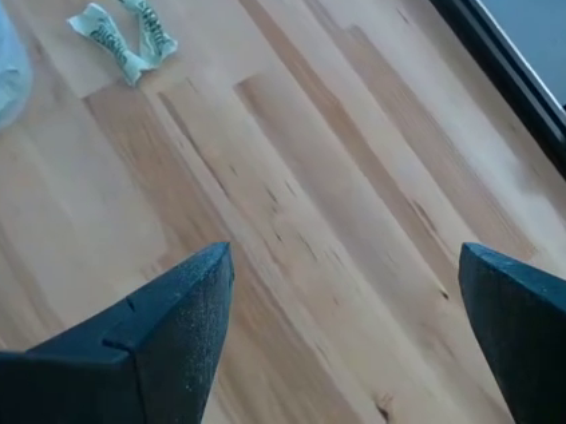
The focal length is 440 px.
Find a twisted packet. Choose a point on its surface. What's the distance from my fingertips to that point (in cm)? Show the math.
Where the fingertips would meet: at (355, 258), depth: about 10.9 cm
Twisted packet: at (94, 24), depth: about 29.3 cm
Forward = object depth - fingertip depth = 29.3 - 10.9 = 18.4 cm
Right of the fingertips: about -15.9 cm
Down from the fingertips: about -12.7 cm
Straight-line distance = sqrt(forward^2 + right^2 + down^2) = sqrt(18.4^2 + (-15.9)^2 + (-12.7)^2) = 27.4 cm
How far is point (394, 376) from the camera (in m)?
0.291
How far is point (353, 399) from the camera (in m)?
0.283
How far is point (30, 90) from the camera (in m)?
0.273
